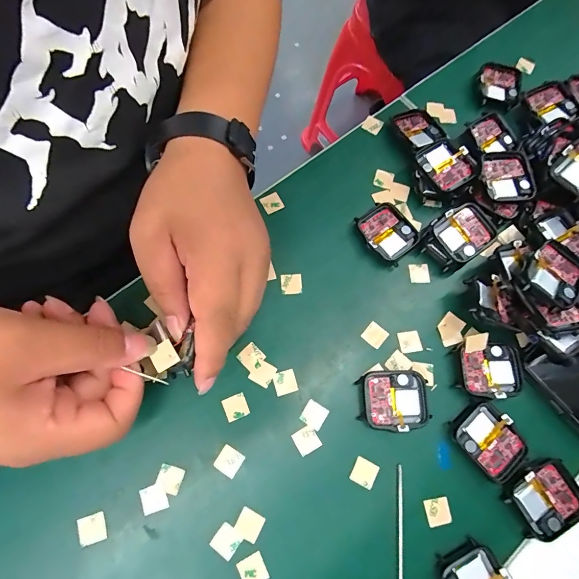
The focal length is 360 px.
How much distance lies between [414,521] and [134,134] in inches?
12.60

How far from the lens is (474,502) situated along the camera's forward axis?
9.22 inches

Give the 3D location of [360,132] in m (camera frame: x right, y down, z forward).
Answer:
(0.062, -0.138, 0.320)

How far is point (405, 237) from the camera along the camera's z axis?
0.281m

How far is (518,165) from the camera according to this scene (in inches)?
11.01

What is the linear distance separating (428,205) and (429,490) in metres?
0.210

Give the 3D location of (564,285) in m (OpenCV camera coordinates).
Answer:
(0.181, -0.002, 0.240)

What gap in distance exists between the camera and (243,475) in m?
0.234

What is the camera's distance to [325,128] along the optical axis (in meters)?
1.006

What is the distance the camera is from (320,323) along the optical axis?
0.267 metres

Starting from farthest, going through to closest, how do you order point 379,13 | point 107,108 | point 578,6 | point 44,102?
1. point 379,13
2. point 578,6
3. point 107,108
4. point 44,102

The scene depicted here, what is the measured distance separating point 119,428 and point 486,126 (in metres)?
0.354

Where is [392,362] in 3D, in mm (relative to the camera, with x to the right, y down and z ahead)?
(73, 52, 260)

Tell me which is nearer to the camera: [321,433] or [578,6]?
[321,433]

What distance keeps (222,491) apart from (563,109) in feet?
1.316

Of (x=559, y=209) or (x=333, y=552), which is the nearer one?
(x=333, y=552)

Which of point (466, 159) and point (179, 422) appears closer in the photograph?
point (179, 422)

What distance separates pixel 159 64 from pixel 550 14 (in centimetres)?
64.6

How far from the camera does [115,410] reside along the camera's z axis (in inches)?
7.87

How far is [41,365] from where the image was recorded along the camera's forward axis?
0.590 ft

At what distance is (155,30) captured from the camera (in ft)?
0.730

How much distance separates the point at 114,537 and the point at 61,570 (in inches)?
1.30

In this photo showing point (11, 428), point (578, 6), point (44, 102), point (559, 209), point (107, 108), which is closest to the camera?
point (11, 428)
